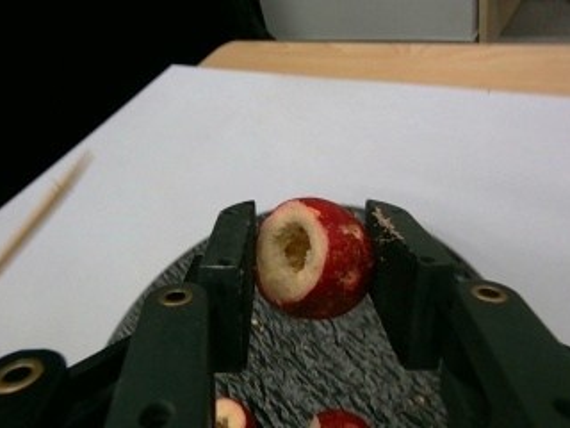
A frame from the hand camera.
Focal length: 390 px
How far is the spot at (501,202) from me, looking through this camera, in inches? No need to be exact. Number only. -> 9
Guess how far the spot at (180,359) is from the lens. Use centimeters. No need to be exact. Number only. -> 5
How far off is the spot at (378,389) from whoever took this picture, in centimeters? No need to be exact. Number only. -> 17
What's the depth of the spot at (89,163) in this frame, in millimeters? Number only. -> 443
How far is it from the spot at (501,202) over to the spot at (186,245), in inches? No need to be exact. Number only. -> 8
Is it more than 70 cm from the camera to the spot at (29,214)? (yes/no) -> no
